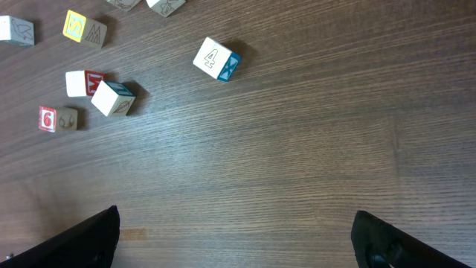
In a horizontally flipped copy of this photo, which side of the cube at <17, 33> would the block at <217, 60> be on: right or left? left
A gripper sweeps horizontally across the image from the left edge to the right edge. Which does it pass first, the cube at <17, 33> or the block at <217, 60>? the cube
